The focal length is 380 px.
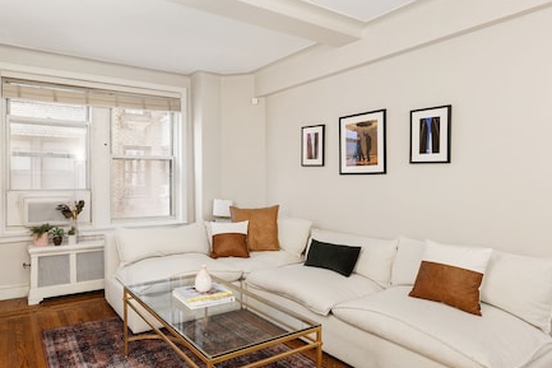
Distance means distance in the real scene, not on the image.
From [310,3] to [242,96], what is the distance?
6.81ft

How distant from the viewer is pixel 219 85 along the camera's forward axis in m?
4.86

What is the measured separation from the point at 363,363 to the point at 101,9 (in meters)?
3.18

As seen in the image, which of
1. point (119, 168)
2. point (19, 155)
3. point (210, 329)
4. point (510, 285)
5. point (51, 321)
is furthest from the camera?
point (119, 168)

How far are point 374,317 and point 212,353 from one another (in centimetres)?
112

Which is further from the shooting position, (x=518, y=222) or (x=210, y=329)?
(x=518, y=222)

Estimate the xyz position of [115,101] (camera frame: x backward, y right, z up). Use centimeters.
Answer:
(-426, -188, 97)

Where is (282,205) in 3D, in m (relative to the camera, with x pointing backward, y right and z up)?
(-4.73, 0.05, -0.27)

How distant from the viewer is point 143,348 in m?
2.73

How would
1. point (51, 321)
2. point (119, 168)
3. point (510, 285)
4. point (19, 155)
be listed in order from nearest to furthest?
point (510, 285), point (51, 321), point (19, 155), point (119, 168)

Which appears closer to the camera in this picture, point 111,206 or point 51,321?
point 51,321

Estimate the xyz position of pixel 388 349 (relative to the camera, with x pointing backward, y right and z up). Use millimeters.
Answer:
(-2367, 648, -983)

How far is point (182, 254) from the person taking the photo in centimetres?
375

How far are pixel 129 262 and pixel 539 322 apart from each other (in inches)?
121

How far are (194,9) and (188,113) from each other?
199cm

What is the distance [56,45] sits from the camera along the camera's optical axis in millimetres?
3547

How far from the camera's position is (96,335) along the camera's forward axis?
9.52ft

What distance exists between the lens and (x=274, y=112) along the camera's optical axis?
4.81m

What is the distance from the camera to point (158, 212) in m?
4.75

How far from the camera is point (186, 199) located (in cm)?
476

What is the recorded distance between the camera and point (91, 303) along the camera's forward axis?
11.9ft

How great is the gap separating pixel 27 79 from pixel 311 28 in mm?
2899

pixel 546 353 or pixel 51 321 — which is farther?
pixel 51 321
